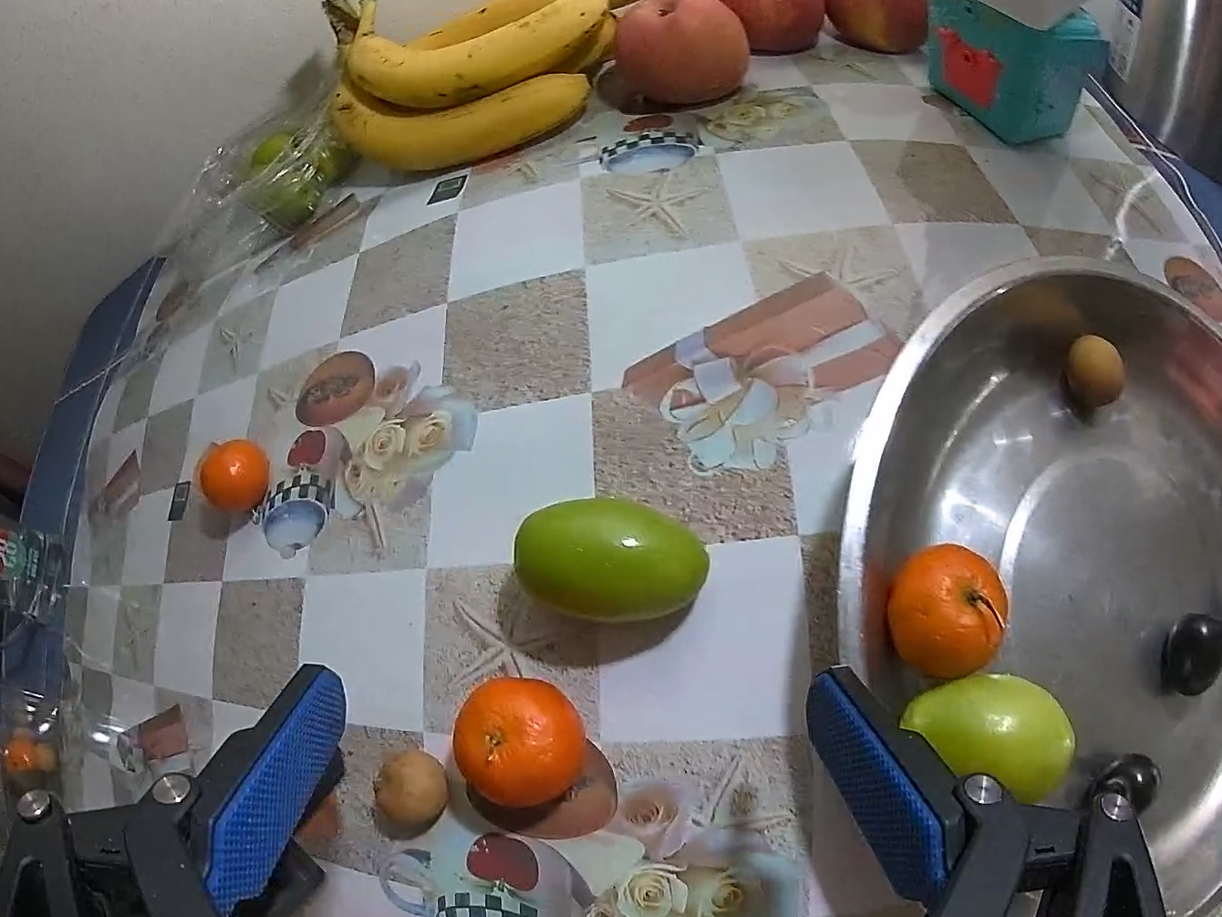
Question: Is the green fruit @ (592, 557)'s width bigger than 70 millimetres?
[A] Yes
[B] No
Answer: [B]

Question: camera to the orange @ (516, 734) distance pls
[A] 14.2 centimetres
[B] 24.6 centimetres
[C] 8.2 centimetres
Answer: [A]

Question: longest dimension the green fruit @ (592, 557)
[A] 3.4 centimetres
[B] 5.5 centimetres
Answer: [B]

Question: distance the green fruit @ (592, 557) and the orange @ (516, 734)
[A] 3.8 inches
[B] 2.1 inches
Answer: [B]

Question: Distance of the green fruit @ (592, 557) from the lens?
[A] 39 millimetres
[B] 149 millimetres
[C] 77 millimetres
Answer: [B]

